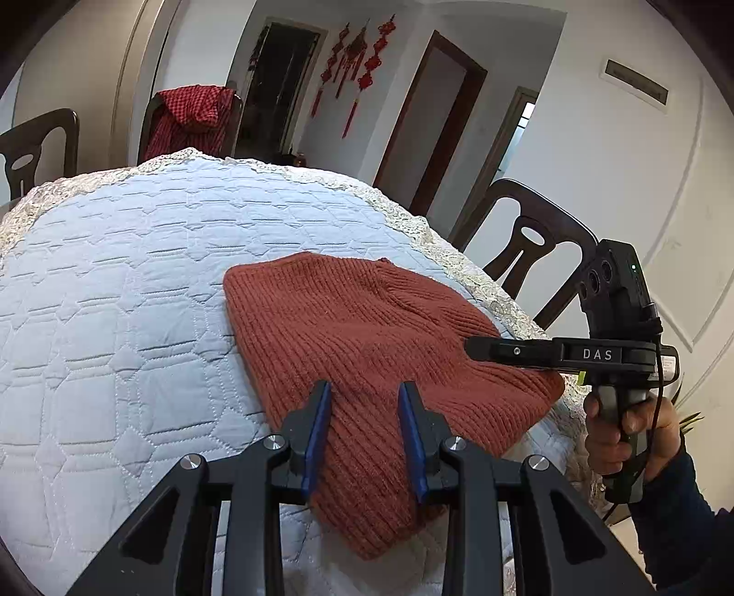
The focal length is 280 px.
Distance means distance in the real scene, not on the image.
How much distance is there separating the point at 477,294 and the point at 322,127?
3.028m

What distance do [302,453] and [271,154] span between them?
3.748 meters

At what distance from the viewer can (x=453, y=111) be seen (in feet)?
7.515

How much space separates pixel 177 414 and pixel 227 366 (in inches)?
1.77

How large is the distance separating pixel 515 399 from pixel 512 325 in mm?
203

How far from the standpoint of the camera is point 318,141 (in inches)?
103.80

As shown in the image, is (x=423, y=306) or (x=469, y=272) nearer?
(x=423, y=306)

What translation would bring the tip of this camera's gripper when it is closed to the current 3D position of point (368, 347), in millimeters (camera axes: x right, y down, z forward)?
(4, -18, 18)

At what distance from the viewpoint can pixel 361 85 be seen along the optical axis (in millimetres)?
1950

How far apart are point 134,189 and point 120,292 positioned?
0.256 meters

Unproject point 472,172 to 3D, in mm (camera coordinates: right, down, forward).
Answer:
(1127, -1469, 2465)

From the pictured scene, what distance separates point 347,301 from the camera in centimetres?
19.1

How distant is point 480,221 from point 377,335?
0.733 m

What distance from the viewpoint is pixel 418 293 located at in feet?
0.752

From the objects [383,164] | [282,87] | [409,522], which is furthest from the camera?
[282,87]

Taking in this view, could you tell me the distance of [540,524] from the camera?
1.64 inches

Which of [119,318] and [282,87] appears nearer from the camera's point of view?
[119,318]

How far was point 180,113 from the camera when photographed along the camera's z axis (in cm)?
60.9

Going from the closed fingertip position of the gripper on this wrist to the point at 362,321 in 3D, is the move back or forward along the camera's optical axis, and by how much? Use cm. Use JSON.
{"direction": "forward", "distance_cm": 4.8}

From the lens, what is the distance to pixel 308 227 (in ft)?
1.103

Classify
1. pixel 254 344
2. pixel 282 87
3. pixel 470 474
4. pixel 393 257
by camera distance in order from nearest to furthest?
1. pixel 470 474
2. pixel 254 344
3. pixel 393 257
4. pixel 282 87

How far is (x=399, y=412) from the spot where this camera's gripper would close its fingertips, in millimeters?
26

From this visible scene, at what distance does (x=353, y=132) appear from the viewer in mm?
2175

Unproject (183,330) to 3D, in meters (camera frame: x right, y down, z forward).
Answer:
(-0.121, 0.009, 0.164)

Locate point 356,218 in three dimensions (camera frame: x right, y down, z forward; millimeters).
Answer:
(-9, -144, 402)

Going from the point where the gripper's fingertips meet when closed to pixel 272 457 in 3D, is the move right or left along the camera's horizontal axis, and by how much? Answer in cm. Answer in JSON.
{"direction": "left", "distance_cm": 2.5}

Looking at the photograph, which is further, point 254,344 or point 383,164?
point 383,164
